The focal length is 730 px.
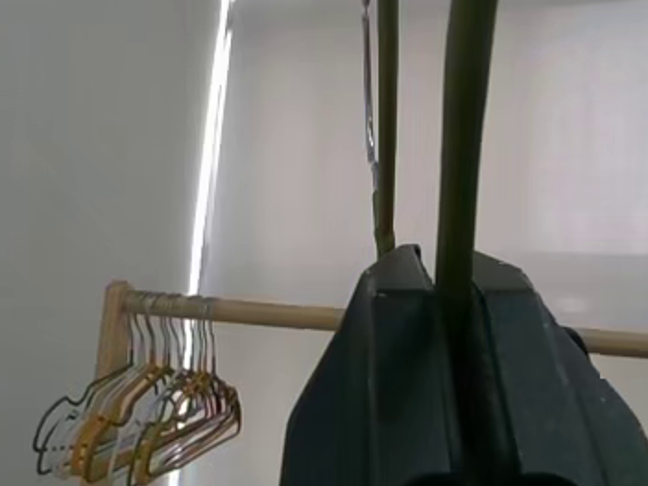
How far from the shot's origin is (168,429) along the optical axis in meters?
0.778

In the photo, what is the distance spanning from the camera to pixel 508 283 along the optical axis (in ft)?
0.249

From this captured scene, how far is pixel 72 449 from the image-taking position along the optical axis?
0.715 meters

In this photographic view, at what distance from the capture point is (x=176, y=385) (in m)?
0.838

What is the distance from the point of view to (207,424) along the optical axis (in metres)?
0.862

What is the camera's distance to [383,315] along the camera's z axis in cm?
7.3

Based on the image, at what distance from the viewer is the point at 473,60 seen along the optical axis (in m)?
0.066

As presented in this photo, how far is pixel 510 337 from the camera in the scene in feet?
0.228

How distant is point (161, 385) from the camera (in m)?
0.839

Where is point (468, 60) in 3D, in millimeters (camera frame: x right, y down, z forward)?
(13, -17, 66)

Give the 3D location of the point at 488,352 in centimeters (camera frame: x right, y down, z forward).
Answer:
(1.6, 1.0, 6.8)
